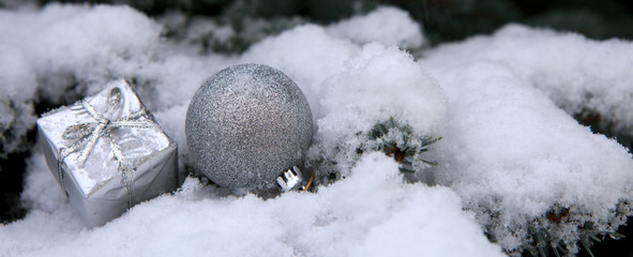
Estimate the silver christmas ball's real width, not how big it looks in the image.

5.9 centimeters.

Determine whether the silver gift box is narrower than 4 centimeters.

No.

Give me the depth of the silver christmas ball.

21.6 centimeters.

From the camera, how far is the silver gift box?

23.3 centimeters.

